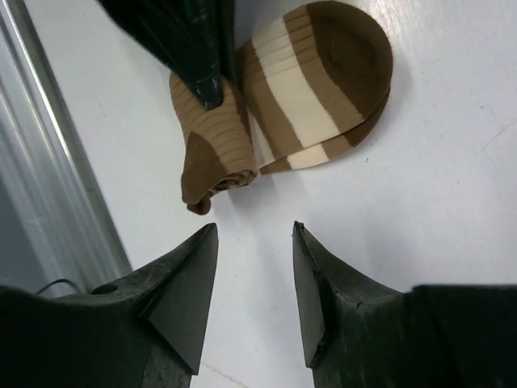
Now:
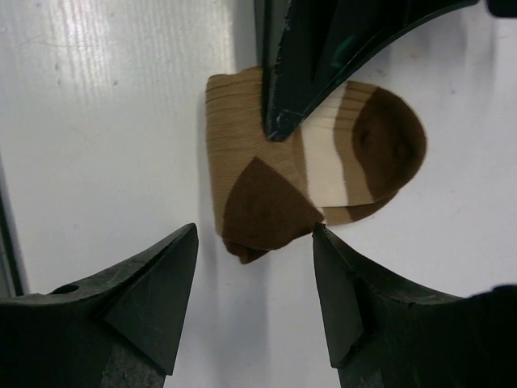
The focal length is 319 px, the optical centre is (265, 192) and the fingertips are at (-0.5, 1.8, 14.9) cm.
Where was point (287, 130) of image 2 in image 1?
[212, 96]
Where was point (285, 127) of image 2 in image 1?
[208, 95]
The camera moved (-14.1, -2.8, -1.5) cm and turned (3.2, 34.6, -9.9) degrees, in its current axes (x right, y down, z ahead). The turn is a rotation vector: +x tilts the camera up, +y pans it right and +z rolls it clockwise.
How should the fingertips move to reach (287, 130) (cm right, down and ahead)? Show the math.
In image 1: (212, 96)
Lens distortion: small
With the camera's turn undone = (212, 96) rotated by (-3.2, -34.6, 9.9) degrees = (-12, 56)
Shift in x = -12 - 287 = -299 px
Pixels from centre = -12 - 265 = -277 px
Depth = (focal length * move right - pixels from centre * move ahead) / shift = (319 * (-14.1) - (-277) * (-1.5)) / (-299) = (-4497.9 - 415.5) / (-299) = -4913.4 / (-299) = 16.4 cm
Right of the camera = (x - centre x) * depth / focal length = (287 - 265) * 16.4 / 319 = 1.1 cm
Down from the camera = (y - centre y) * depth / focal length = (130 - 192) * 16.4 / 319 = -3.2 cm
From the fingertips = (right, down, depth) - fingertips = (1.1, -3.2, 16.4) - (-0.5, 1.8, 14.9) = (1.6, -5.0, 1.5) cm
Between the fingers? no
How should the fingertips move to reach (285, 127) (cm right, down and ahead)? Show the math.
In image 1: (208, 95)
Lens distortion: small
With the camera's turn undone = (208, 95) rotated by (-3.2, -34.6, 9.9) degrees = (-19, 53)
Shift in x = -19 - 285 = -304 px
Pixels from centre = -19 - 265 = -284 px
Depth = (focal length * move right - pixels from centre * move ahead) / shift = (319 * (-14.1) - (-284) * (-1.5)) / (-304) = (-4497.9 - 426) / (-304) = -4923.9 / (-304) = 16.2 cm
Right of the camera = (x - centre x) * depth / focal length = (285 - 265) * 16.2 / 319 = 1.0 cm
Down from the camera = (y - centre y) * depth / focal length = (127 - 192) * 16.2 / 319 = -3.3 cm
From the fingertips = (right, down, depth) - fingertips = (1.0, -3.3, 16.2) - (-0.5, 1.8, 14.9) = (1.5, -5.1, 1.3) cm
Between the fingers? no
